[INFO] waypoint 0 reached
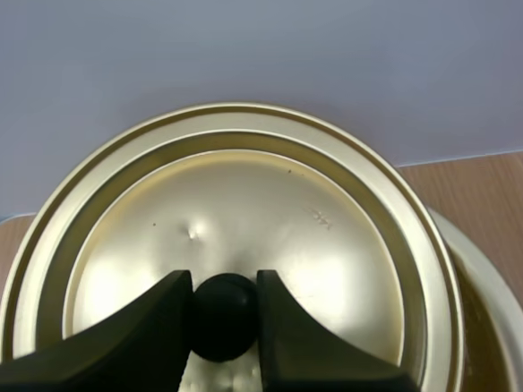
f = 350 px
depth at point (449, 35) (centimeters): 13
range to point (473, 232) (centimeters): 20
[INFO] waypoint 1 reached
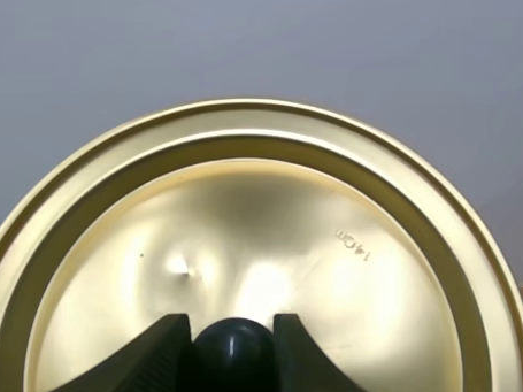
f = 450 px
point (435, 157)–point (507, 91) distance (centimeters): 8
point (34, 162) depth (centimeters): 44
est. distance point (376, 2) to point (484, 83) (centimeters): 11
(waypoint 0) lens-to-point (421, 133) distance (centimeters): 19
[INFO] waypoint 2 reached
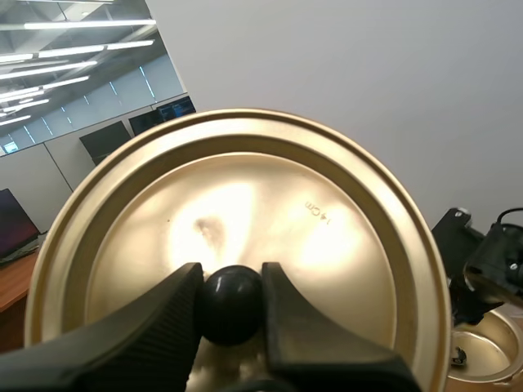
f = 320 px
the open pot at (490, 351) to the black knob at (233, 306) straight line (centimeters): 57
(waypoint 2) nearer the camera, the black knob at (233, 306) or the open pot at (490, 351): black knob
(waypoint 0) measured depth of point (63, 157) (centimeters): 21
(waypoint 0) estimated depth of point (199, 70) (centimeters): 14
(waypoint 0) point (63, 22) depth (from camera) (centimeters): 12
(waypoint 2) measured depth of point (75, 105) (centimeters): 409
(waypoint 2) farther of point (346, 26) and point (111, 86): point (111, 86)
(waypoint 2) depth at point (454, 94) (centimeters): 49
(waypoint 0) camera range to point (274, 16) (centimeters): 12
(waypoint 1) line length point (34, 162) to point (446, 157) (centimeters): 38
